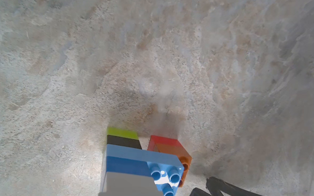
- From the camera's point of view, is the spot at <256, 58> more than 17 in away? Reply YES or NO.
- NO.
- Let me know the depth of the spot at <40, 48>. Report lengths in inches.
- 5.8 in.
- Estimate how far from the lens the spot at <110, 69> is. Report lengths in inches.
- 6.5 in.
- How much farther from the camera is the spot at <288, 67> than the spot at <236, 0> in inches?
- 1.1 in.
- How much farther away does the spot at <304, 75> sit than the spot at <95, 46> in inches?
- 2.3 in.
